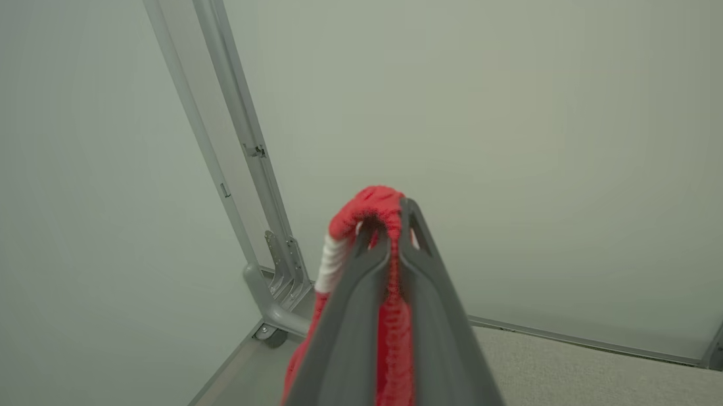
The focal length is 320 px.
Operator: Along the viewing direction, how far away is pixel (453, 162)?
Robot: 58.3 centimetres.
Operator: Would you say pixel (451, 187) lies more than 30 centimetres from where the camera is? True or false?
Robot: True.
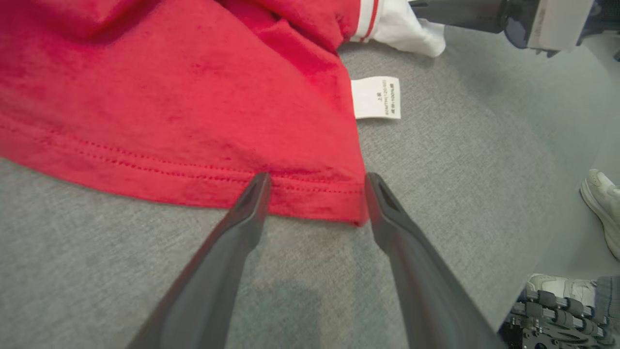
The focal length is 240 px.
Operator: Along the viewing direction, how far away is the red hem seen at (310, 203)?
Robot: 11.2 centimetres.
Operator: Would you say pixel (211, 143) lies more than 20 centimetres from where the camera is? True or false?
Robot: False.
